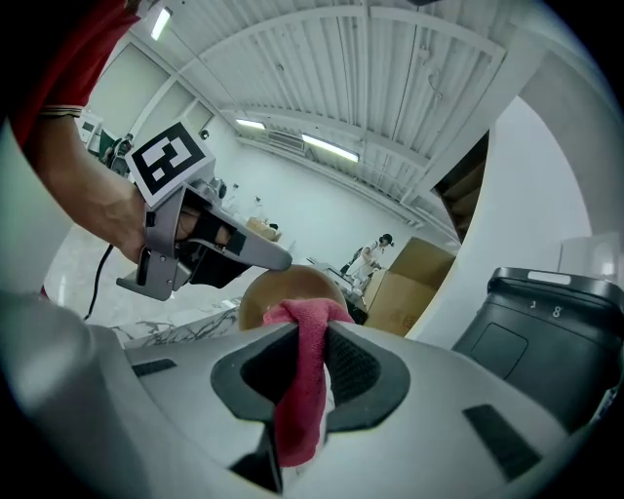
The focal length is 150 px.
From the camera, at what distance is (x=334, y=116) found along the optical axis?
206.9 centimetres

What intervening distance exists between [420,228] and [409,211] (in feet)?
2.085

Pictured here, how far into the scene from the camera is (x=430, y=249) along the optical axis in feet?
2.137

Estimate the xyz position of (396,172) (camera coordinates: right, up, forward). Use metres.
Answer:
(1.611, 1.510, 2.448)

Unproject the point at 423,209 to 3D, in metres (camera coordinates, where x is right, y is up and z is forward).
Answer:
(2.273, 0.839, 2.569)

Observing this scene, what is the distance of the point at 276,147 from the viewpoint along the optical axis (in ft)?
12.021

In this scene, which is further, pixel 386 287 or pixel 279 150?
pixel 279 150

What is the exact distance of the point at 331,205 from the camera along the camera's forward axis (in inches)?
144.67

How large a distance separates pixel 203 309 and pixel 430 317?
85.9 centimetres

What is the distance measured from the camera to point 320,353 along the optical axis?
94mm

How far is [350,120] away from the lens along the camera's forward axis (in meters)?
1.962

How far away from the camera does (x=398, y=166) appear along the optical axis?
2.272 metres

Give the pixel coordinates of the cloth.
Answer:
[303, 391]

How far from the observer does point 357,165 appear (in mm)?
3018

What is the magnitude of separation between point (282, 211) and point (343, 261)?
2121 mm

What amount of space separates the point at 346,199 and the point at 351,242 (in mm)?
1120

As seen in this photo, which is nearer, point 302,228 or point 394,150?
point 394,150

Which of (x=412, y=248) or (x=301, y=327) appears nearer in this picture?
(x=301, y=327)
